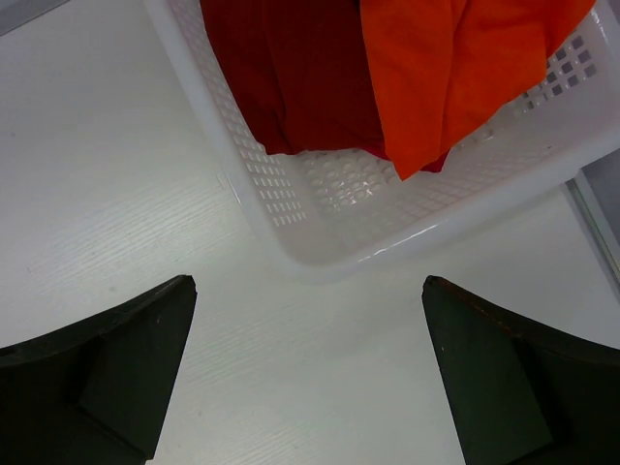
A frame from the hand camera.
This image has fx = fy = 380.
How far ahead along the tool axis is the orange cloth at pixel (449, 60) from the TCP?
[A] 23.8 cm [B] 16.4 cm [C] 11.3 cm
[B] 16.4 cm
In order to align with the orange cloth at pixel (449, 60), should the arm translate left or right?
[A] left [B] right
[B] right
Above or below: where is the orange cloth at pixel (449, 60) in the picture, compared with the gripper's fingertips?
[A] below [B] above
[B] above
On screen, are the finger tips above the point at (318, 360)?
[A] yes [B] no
[A] yes
